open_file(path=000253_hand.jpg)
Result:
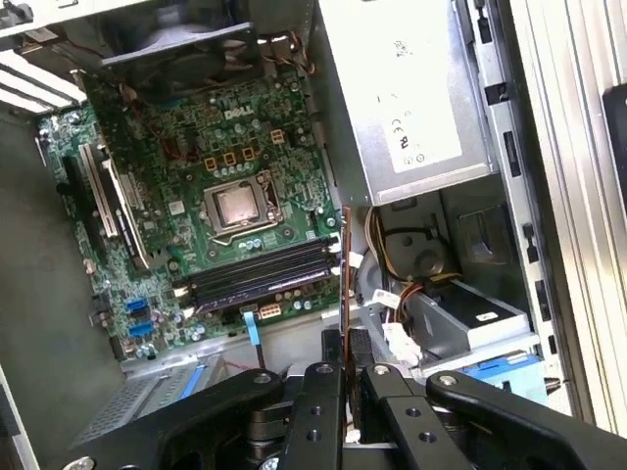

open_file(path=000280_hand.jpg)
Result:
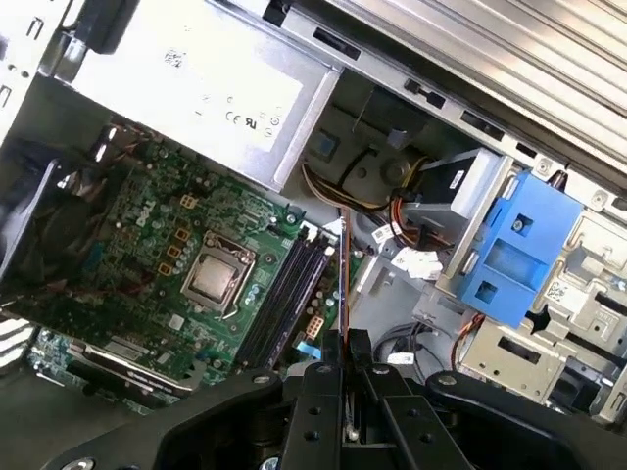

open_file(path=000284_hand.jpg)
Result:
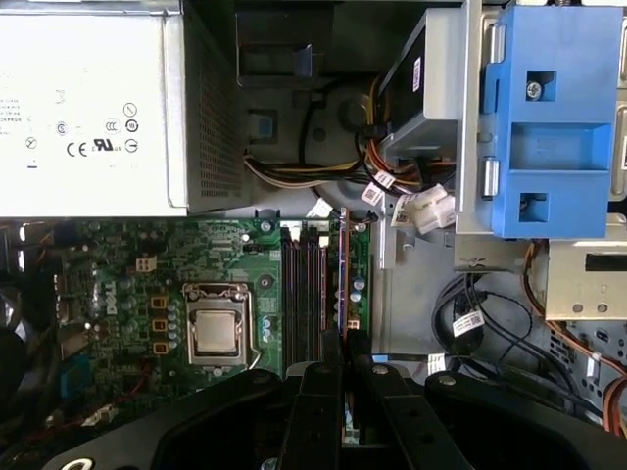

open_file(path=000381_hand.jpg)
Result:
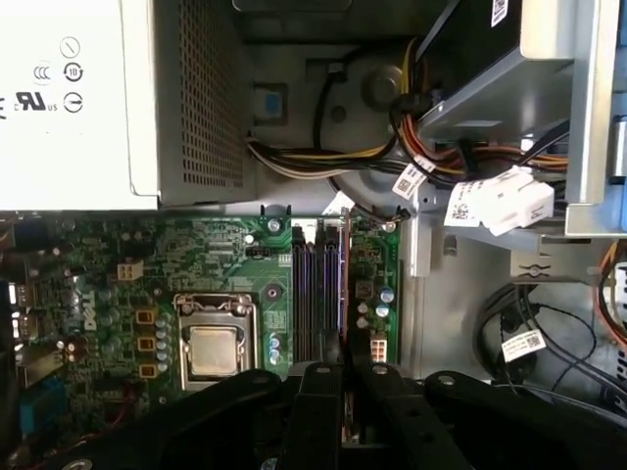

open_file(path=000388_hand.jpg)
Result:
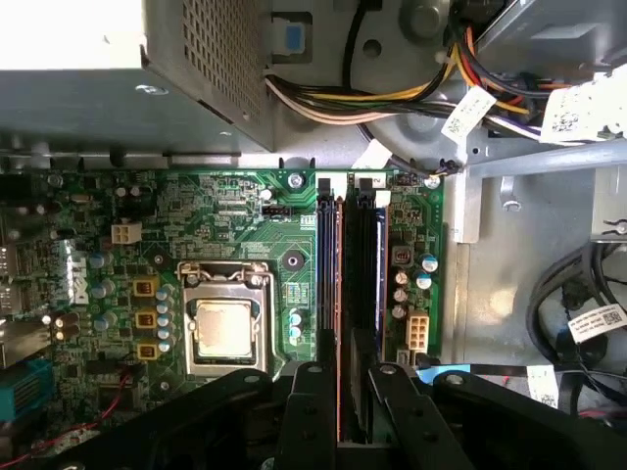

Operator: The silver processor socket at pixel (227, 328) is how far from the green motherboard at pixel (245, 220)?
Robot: Approx. 6.0cm
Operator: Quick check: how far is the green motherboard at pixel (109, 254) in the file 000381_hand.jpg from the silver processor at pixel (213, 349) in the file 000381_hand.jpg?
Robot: Approx. 9.2cm
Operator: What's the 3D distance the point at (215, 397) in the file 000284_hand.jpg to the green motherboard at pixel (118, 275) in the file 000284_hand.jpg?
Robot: Approx. 23.9cm
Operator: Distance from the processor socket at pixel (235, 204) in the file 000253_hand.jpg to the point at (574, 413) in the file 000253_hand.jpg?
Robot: Approx. 30.6cm
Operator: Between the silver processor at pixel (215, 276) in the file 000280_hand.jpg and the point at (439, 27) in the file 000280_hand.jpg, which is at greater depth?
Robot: The silver processor at pixel (215, 276) in the file 000280_hand.jpg
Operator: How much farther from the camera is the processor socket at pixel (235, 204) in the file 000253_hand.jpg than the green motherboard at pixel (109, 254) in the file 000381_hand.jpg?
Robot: 11.7cm
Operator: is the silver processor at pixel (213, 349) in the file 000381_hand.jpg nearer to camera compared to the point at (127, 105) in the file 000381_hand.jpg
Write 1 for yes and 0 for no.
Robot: 0
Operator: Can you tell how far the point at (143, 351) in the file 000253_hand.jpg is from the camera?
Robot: Approx. 37.6cm
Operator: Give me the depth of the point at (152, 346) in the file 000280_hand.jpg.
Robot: Approx. 33.2cm
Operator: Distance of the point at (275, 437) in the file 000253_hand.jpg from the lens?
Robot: Approx. 10.7cm
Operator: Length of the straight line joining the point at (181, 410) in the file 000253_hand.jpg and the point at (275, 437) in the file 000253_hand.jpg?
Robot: Approx. 2.9cm
